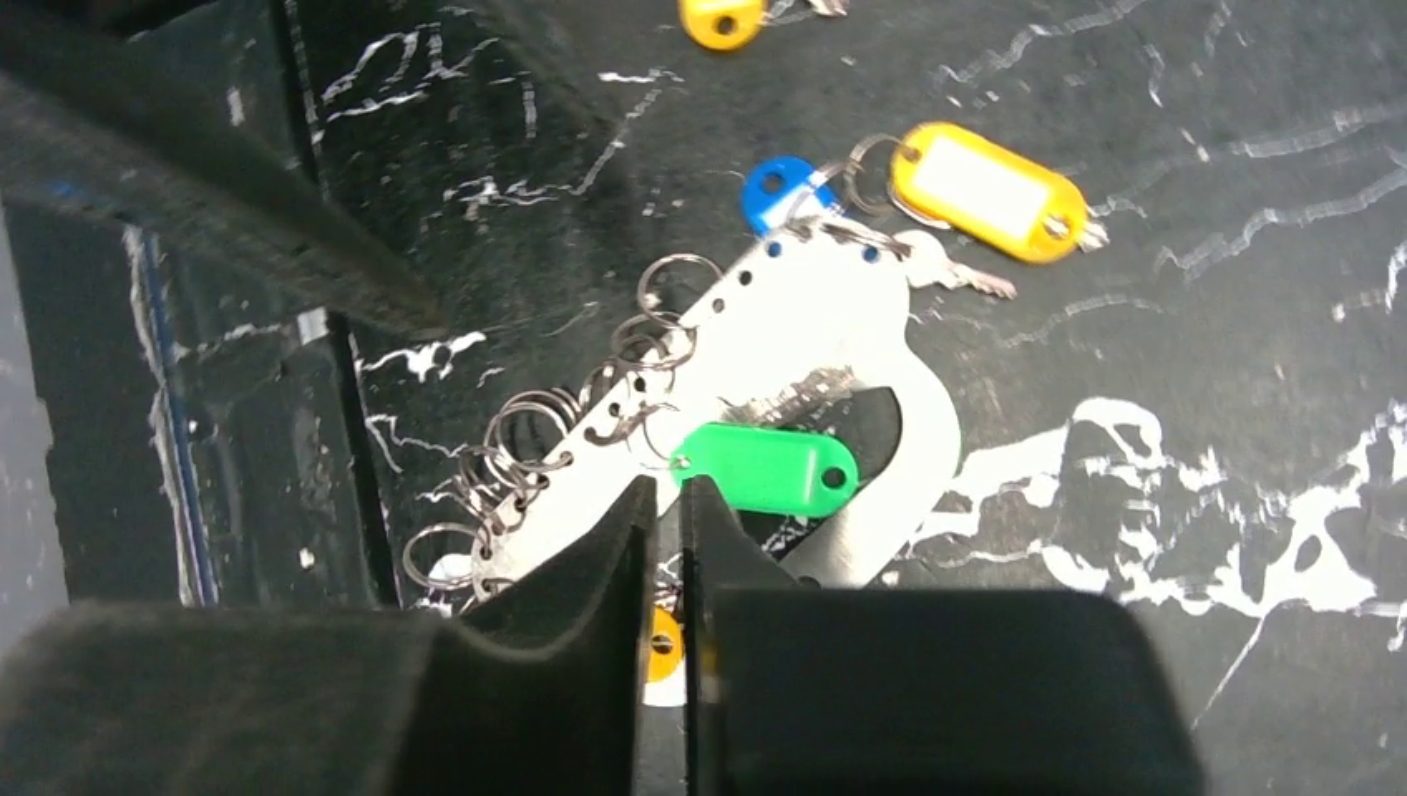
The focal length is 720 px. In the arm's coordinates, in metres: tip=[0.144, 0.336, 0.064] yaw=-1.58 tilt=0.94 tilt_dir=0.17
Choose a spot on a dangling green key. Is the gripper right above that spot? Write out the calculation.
Dangling green key: pixel (783, 471)
Where the gripper would land: (669, 489)
Error right in the picture ≈ 0.020 m
Error up in the picture ≈ 0.002 m
Picture right, in the arm's axes = (cos(yaw), sin(yaw)) = (cos(-1.58), sin(-1.58)) = (-0.009, -1.000)
Picture up, in the arm's axes = (-sin(yaw), cos(yaw)) = (1.000, -0.009)
Move = error right · picture right + error up · picture up = 0.020 · (-0.009, -1.000) + 0.002 · (1.000, -0.009) = (0.002, -0.020) m
New position = tip + move = (0.144, 0.336) + (0.002, -0.020) = (0.146, 0.316) m
Length of the move = √(0.002² + (-0.020)²) = 0.02010 m
Lined up (within 0.02 m)? 0.02010 ≥ 0.02, so no
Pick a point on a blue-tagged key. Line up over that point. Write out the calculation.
Blue-tagged key: pixel (783, 178)
Where the gripper would land: (669, 489)
Error right in the picture ≈ 0.020 m
Error up in the picture ≈ 0.080 m
Picture right, in the arm's axes = (cos(yaw), sin(yaw)) = (cos(-1.58), sin(-1.58)) = (-0.009, -1.000)
Picture up, in the arm's axes = (-sin(yaw), cos(yaw)) = (1.000, -0.009)
Move = error right · picture right + error up · picture up = 0.020 · (-0.009, -1.000) + 0.080 · (1.000, -0.009) = (0.080, -0.021) m
New position = tip + move = (0.144, 0.336) + (0.080, -0.021) = (0.224, 0.315) m
Length of the move = √(0.080² + (-0.021)²) = 0.083 m
Already lined up (within 0.02 m)? 0.083 ≥ 0.02, so no
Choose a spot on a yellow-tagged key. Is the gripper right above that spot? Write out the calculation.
Yellow-tagged key: pixel (969, 183)
Where the gripper would land: (669, 489)
Error right in the picture ≈ 0.066 m
Error up in the picture ≈ 0.074 m
Picture right, in the arm's axes = (cos(yaw), sin(yaw)) = (cos(-1.58), sin(-1.58)) = (-0.009, -1.000)
Picture up, in the arm's axes = (-sin(yaw), cos(yaw)) = (1.000, -0.009)
Move = error right · picture right + error up · picture up = 0.066 · (-0.009, -1.000) + 0.074 · (1.000, -0.009) = (0.073, -0.067) m
New position = tip + move = (0.144, 0.336) + (0.073, -0.067) = (0.217, 0.269) m
Length of the move = √(0.073² + (-0.067)²) = 0.099 m
Lined up (within 0.02 m)? 0.099 ≥ 0.02, so no
